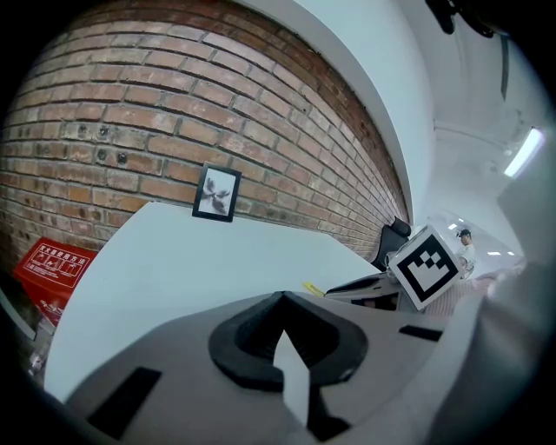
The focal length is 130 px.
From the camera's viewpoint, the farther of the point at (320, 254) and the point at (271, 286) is the point at (320, 254).
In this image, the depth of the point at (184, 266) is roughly 17 cm.
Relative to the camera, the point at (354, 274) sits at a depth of 38 cm.
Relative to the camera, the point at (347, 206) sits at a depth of 72 cm.
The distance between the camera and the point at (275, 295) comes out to 10 cm.
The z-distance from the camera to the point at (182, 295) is 13 cm.
